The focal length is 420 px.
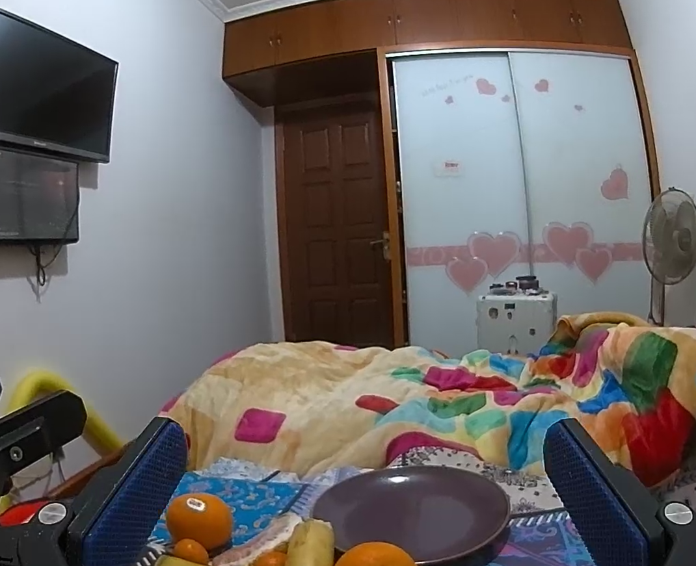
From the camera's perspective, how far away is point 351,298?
9.732ft

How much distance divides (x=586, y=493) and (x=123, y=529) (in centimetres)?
10.8

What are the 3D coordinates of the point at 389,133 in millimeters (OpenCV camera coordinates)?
(222, -823, 2227)

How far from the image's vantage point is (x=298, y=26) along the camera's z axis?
2.291 m

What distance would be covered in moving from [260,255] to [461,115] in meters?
1.679

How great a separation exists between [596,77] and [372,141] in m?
1.575

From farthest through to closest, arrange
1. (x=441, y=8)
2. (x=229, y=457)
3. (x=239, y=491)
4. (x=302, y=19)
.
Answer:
(x=302, y=19) → (x=441, y=8) → (x=229, y=457) → (x=239, y=491)

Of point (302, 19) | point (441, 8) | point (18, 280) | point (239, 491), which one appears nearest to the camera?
point (239, 491)

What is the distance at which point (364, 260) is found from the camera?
9.615 feet

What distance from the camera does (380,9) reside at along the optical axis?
216.6 centimetres

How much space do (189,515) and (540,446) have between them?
0.541 metres

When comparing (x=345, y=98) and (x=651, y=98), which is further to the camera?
(x=345, y=98)

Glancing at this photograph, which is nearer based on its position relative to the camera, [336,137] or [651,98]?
[651,98]

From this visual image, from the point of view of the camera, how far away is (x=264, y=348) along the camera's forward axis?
1088mm

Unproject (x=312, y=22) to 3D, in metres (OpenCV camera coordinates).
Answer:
(-0.235, -1.617, 2.268)

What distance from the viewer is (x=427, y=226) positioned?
2.246 meters

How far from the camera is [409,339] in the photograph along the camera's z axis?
2287 millimetres

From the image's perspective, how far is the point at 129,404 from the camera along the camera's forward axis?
61.27 inches

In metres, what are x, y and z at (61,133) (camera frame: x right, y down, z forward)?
(-0.987, -0.526, 1.143)

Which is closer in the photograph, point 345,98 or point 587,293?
point 587,293

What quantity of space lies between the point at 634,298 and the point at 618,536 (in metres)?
2.389

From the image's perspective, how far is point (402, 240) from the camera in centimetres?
226.4

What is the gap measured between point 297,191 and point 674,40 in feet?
8.661
